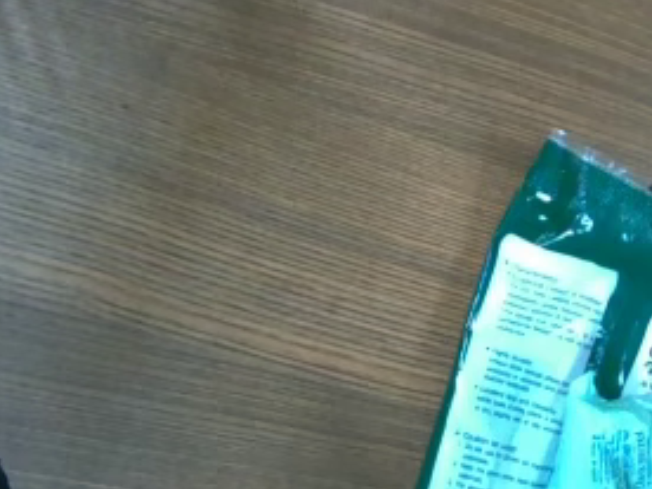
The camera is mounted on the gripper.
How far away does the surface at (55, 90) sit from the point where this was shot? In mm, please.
288 mm.
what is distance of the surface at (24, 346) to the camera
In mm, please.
285 mm.
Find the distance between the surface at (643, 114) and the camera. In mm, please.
315 mm.
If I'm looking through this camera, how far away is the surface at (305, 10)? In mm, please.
299 mm.
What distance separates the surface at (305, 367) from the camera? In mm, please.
296 mm.
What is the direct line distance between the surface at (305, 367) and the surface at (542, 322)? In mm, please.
93 mm.
